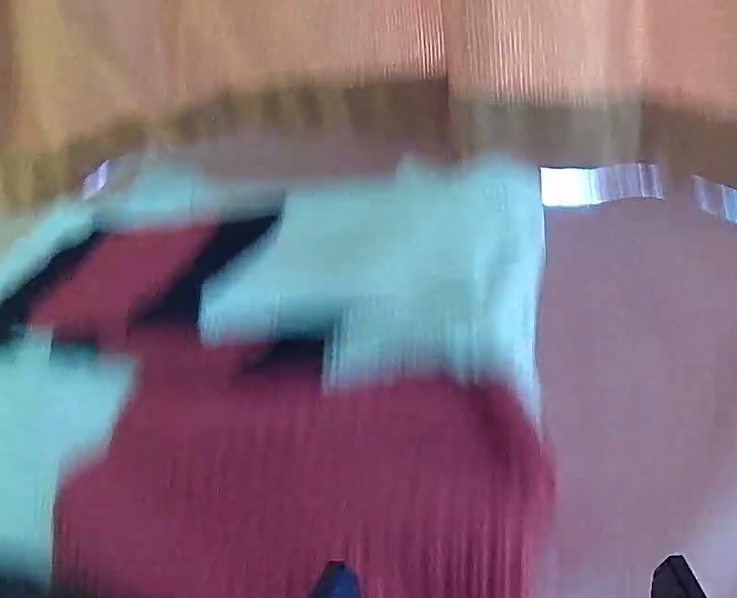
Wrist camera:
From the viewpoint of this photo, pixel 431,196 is 36.5 centimetres away.
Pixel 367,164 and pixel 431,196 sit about 9.8 centimetres from each other.
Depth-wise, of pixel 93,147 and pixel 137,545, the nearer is pixel 137,545.
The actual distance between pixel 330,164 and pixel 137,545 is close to 32.8 centimetres.
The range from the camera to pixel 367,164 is 44.4 centimetres.
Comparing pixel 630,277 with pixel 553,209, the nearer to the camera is pixel 630,277.
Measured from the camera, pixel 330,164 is 45.7 centimetres away.
